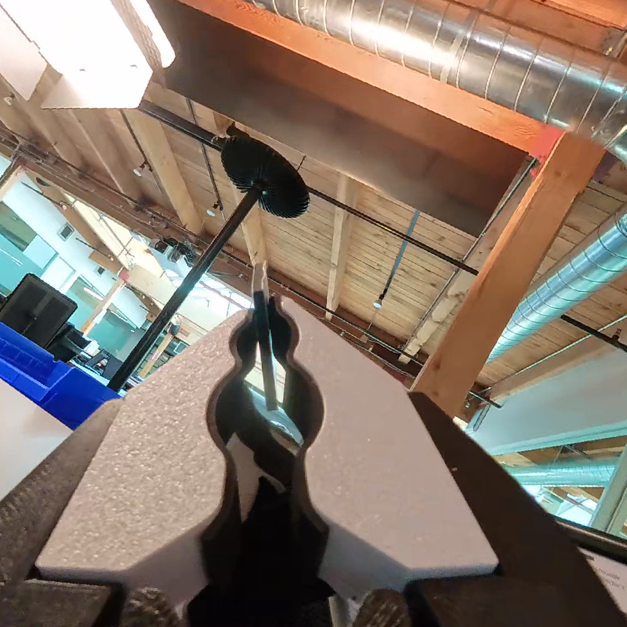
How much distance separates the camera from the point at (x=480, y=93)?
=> 1.98 meters
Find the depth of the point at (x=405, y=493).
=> 0.07 meters
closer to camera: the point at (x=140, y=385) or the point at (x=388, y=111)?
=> The point at (x=140, y=385)
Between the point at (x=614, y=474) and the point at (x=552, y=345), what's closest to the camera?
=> The point at (x=614, y=474)
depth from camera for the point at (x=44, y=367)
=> 0.96 meters
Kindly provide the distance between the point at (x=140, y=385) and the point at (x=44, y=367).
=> 1.04 meters
